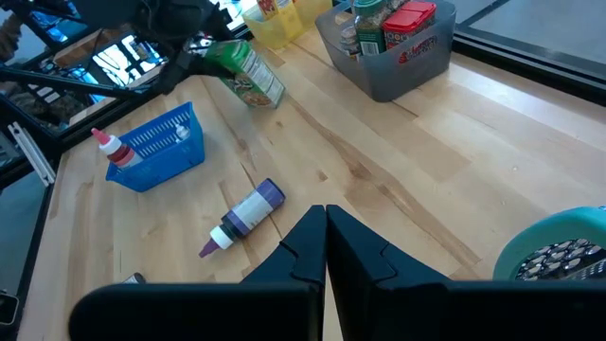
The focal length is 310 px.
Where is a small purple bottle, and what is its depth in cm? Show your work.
Location: (249, 212)
Edges: (200, 256), (278, 187)
Apparent span = sqrt((278 - 200)**2 + (256 - 187)**2) = 104 px
Actual span ~ 12.1 cm
Distance from the camera = focal length * actual span / apparent span = 310 * 12.1 / 104 = 36.1 cm
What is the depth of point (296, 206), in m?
0.374
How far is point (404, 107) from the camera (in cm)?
42.0
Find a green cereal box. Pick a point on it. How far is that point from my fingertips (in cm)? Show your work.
Where the fingertips would meet: pixel (333, 223), depth ~ 10.9 cm
Green cereal box: pixel (258, 86), depth ~ 48.5 cm
Forward = object depth - fingertip depth = 48.5 - 10.9 = 37.6 cm
Right of the fingertips ~ -8.2 cm
Down from the fingertips ~ -15.2 cm
Distance = sqrt(forward**2 + right**2 + down**2) = sqrt(37.6**2 + (-8.2)**2 + (-15.2)**2) = 41.4 cm
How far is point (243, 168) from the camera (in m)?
0.457
